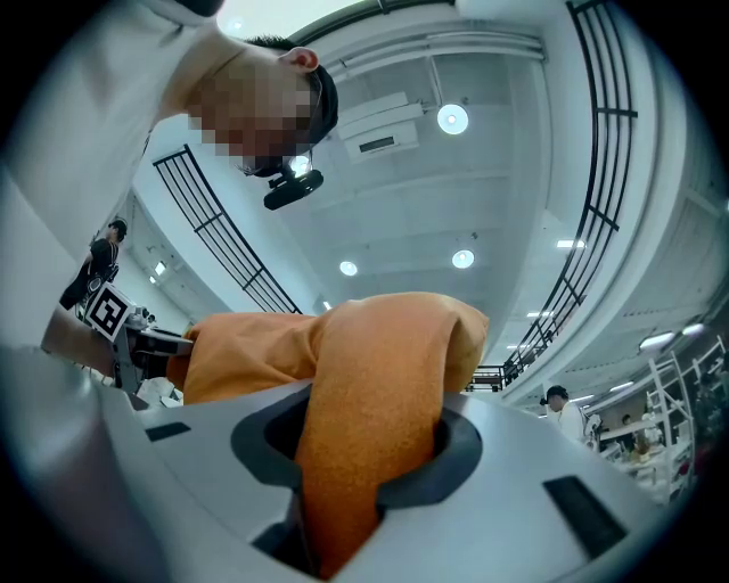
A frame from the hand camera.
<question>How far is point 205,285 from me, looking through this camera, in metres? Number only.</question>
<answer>2.47</answer>
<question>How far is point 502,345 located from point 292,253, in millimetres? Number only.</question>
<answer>9353</answer>
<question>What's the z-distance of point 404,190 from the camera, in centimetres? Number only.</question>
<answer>394</answer>
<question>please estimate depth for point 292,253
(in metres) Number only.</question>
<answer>4.93</answer>
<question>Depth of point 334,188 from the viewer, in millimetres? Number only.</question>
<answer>4295</answer>
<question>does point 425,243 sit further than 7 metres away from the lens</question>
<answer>no</answer>
